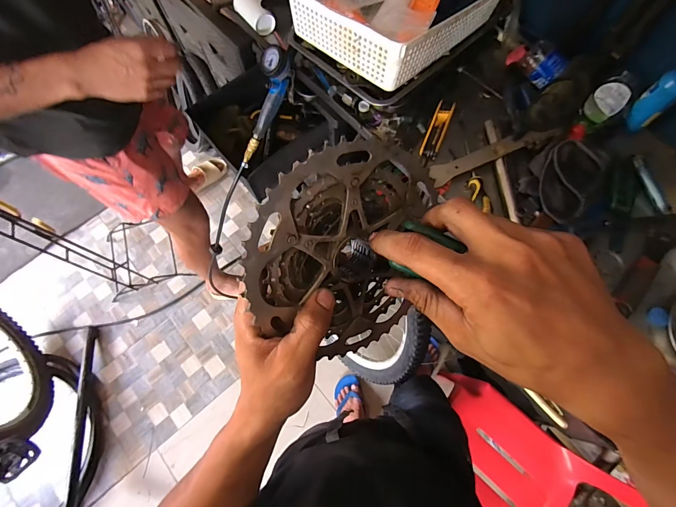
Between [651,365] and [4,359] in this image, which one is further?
[4,359]

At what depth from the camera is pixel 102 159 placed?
719 millimetres

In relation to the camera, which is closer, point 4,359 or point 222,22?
point 222,22

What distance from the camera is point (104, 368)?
141.2 cm

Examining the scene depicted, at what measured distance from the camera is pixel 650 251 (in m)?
0.613

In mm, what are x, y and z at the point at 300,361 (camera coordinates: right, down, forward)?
(-26, 74, 239)

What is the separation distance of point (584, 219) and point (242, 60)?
947 mm

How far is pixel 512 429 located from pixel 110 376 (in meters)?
1.458

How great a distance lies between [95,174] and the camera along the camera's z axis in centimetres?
74.2

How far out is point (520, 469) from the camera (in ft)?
2.887

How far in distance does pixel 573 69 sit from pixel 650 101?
0.469ft

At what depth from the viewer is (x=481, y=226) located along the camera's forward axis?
8.09 inches

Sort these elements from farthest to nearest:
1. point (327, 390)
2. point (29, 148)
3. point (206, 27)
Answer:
point (327, 390) > point (206, 27) > point (29, 148)

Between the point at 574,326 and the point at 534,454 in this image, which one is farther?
the point at 534,454

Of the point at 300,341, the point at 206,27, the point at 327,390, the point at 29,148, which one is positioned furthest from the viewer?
the point at 327,390

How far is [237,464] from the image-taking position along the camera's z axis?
29.1 cm

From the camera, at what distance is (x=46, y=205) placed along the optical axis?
1629 millimetres

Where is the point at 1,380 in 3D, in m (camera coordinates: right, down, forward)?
(-1.304, 0.493, 1.343)

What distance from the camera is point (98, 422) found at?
1.319 m

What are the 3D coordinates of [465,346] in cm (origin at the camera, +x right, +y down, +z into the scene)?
(8.0, 5.9, 21.8)

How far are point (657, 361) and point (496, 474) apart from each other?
904mm

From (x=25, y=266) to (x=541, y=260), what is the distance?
2.068 meters

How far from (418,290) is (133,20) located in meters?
2.517
